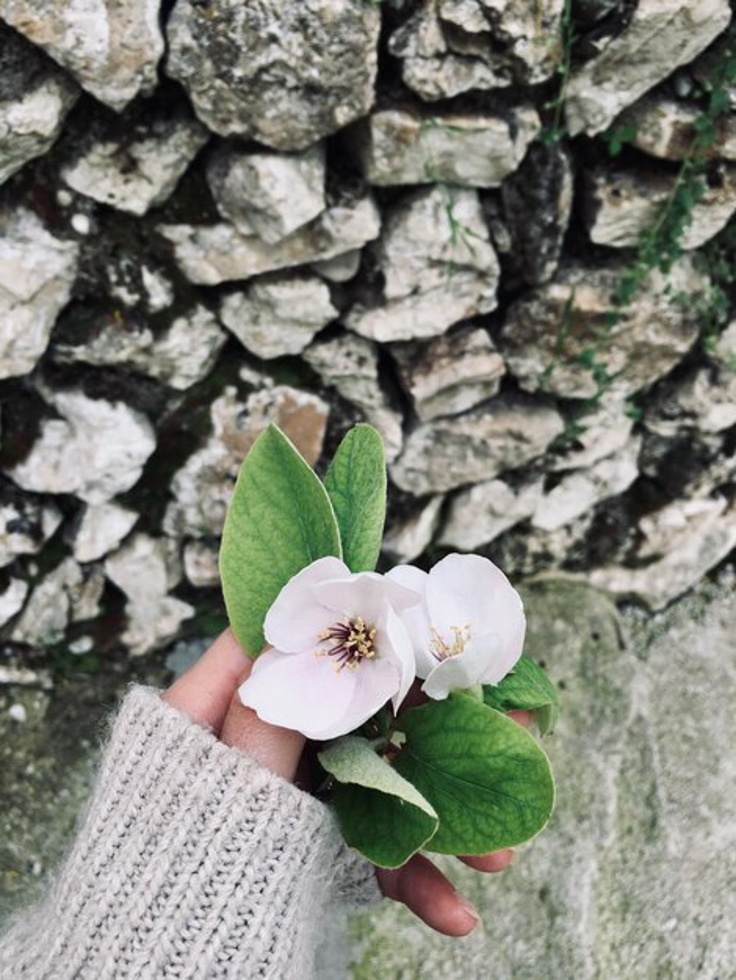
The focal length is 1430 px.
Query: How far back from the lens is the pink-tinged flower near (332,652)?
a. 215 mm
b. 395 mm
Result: b. 395 mm
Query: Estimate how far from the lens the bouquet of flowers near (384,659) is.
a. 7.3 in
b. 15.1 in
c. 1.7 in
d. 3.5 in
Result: b. 15.1 in
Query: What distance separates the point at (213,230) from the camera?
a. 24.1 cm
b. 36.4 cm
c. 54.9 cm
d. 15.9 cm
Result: c. 54.9 cm
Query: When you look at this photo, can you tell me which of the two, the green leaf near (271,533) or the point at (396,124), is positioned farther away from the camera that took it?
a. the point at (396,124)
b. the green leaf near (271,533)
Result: a. the point at (396,124)
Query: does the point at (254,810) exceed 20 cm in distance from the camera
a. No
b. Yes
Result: b. Yes
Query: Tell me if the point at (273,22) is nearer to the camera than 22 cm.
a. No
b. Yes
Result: a. No
